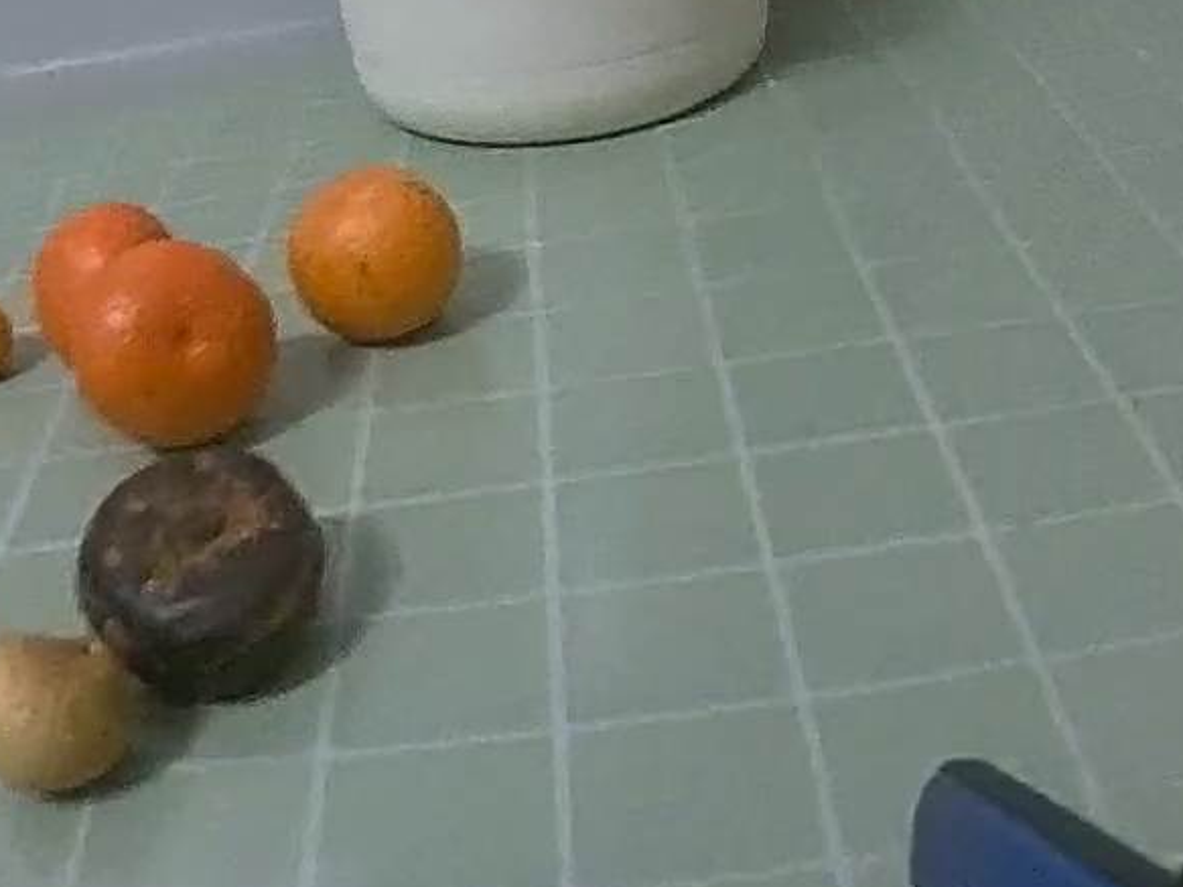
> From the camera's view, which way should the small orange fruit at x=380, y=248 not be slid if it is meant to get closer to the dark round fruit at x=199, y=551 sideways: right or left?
right
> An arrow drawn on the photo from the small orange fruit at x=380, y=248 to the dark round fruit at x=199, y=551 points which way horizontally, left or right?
left
